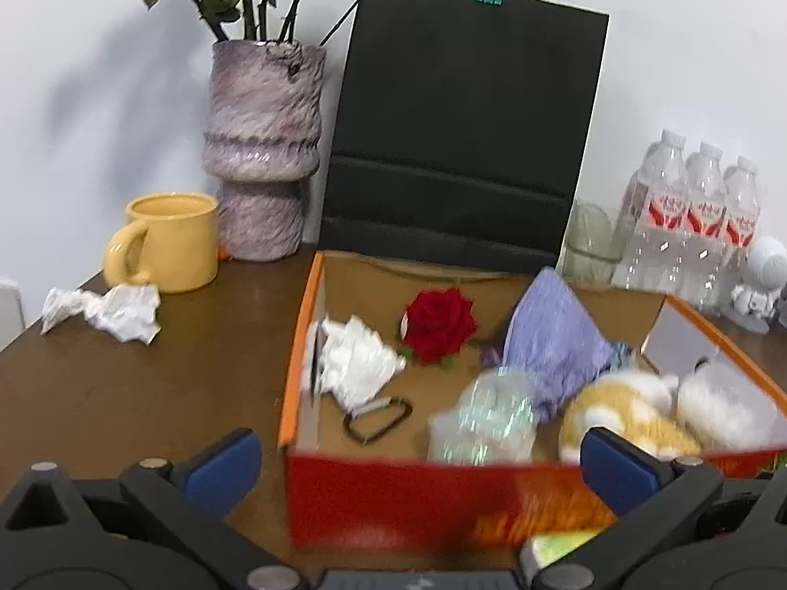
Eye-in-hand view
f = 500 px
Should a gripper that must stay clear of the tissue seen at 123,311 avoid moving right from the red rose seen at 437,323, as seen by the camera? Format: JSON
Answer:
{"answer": "no"}
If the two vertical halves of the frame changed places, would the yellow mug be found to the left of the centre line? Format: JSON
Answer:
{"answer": "no"}
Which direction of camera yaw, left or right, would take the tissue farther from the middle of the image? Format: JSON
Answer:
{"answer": "right"}
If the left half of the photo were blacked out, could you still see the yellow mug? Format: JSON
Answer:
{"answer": "no"}
